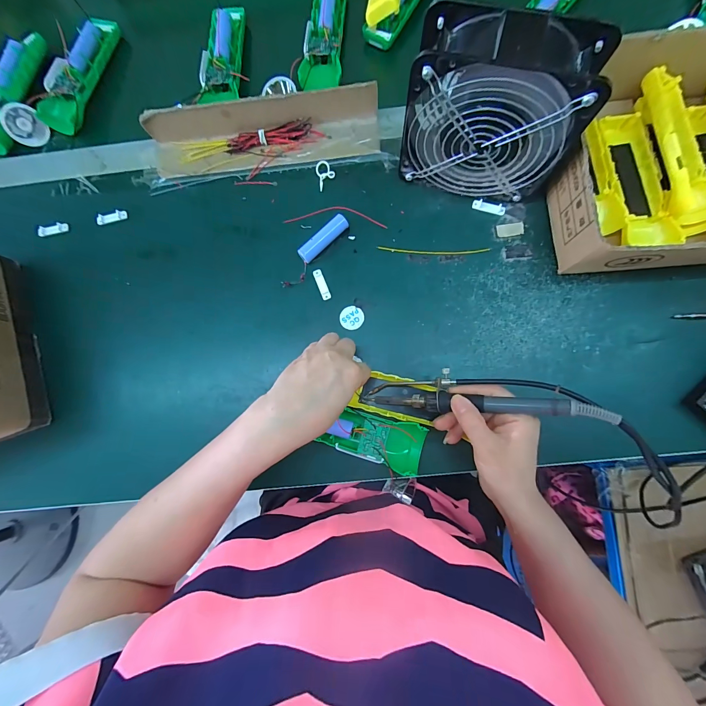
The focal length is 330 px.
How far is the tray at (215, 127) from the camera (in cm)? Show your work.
Opposite edges: (156, 147), (378, 119)
Actual size: about 26.5 cm
Size in the image = sqrt((378 - 156)^2 + (147 - 119)^2) = 224 px
Distance from the camera = focal length * actual size / size in the image = 330 * 26.5 / 224 = 39.0 cm
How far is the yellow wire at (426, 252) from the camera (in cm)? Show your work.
Opposite edges: (377, 249), (488, 251)
Actual size: about 12.8 cm
Size in the image = sqrt((488 - 377)^2 + (251 - 249)^2) = 111 px
Distance from the camera = focal length * actual size / size in the image = 330 * 12.8 / 111 = 38.1 cm
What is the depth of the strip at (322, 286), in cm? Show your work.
Opposite edges: (315, 269), (327, 300)
Actual size: about 3.9 cm
Size in the image = sqrt((327 - 315)^2 + (300 - 269)^2) = 33 px
Distance from the camera = focal length * actual size / size in the image = 330 * 3.9 / 33 = 39.0 cm
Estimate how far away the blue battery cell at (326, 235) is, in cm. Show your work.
Opposite edges: (301, 259), (346, 218)
Actual size: about 7.0 cm
Size in the image = sqrt((346 - 301)^2 + (259 - 218)^2) = 61 px
Distance from the camera = focal length * actual size / size in the image = 330 * 7.0 / 61 = 37.9 cm
